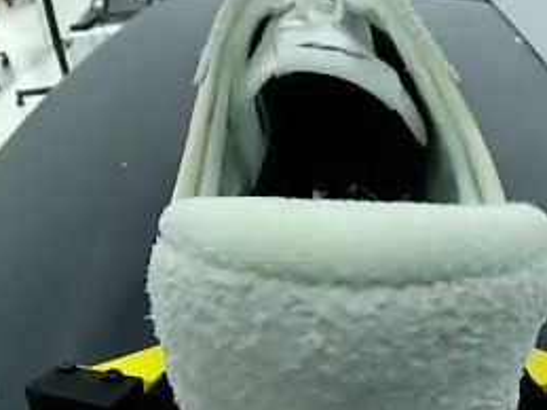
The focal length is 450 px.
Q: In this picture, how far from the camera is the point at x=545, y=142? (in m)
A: 0.223 meters
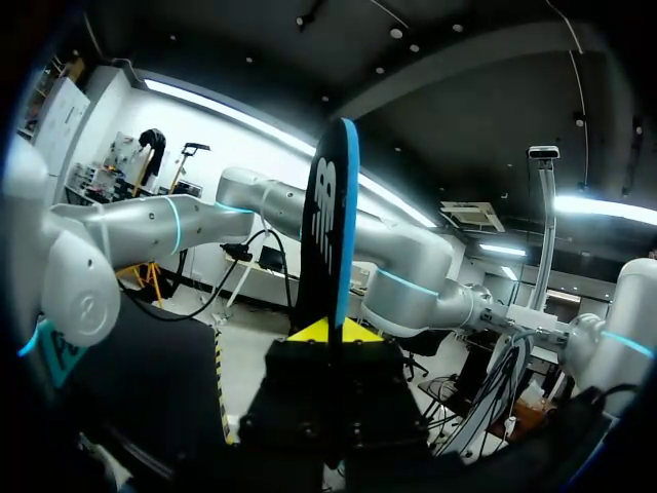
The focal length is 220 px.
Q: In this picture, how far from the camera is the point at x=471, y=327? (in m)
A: 0.467 meters
